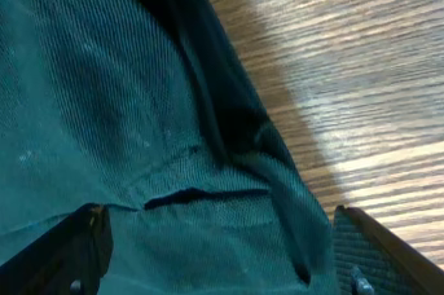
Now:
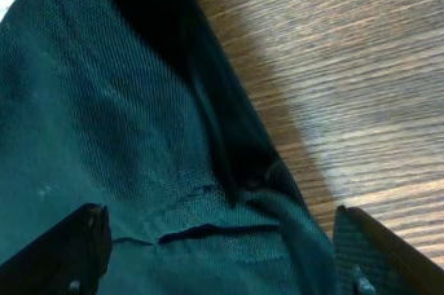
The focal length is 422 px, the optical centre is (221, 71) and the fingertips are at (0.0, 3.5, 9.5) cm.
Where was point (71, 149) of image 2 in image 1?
[51, 109]
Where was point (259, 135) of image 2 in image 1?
[249, 97]
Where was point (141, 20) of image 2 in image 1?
out of view
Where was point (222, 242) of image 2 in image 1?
[209, 207]
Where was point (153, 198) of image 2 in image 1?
[137, 161]
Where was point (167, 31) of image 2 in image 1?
out of view
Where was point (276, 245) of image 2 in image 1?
[265, 210]
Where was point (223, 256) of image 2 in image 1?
[210, 222]
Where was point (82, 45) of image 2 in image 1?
out of view
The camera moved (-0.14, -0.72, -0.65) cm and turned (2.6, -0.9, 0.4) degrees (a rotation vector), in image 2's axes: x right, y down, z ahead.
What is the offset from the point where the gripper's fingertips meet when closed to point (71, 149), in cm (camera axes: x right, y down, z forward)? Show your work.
Same point in image 1: (51, 109)
Lens distortion: small
With the camera's turn undone = (51, 109) rotated by (-2.6, 0.9, -0.4) degrees = (58, 129)
Disparity in y = 129 - 149 = -20 px
Pixels from centre = 129 - 71 = 58 px
Depth = (focal length * move down - pixels from centre * move ahead) / disparity = (422 * (-0.72) - 58 * (-0.65)) / (-20) = (-303.84 - (-37.7)) / (-20) = -266.14 / (-20) = 13.3 cm
Right of the camera = (x - centre x) * depth / focal length = (71 - 221) * 13.3 / 422 = -4.7 cm
Down from the camera = (y - centre y) * depth / focal length = (149 - 71) * 13.3 / 422 = 2.5 cm
Offset = (right, down, depth) - fingertips = (-4.7, 2.5, 13.3) - (0.0, 3.5, 9.5) = (-4.7, -1.0, 3.8) cm
Between the fingers? no
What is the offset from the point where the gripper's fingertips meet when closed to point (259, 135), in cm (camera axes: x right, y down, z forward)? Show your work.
Same point in image 1: (249, 97)
Lens distortion: small
With the camera's turn undone = (249, 97) rotated by (-2.6, 0.9, -0.4) degrees = (256, 116)
Disparity in y = 116 - 135 = -19 px
Pixels from centre = 116 - 71 = 45 px
Depth = (focal length * move down - pixels from centre * move ahead) / disparity = (422 * (-0.72) - 45 * (-0.65)) / (-19) = (-303.84 - (-29.25)) / (-19) = -274.59 / (-19) = 14.5 cm
Right of the camera = (x - centre x) * depth / focal length = (259 - 221) * 14.5 / 422 = 1.3 cm
Down from the camera = (y - centre y) * depth / focal length = (135 - 71) * 14.5 / 422 = 2.2 cm
Offset = (right, down, depth) - fingertips = (1.3, 2.2, 14.5) - (0.0, 3.5, 9.5) = (1.3, -1.3, 5.0) cm
Between the fingers? no
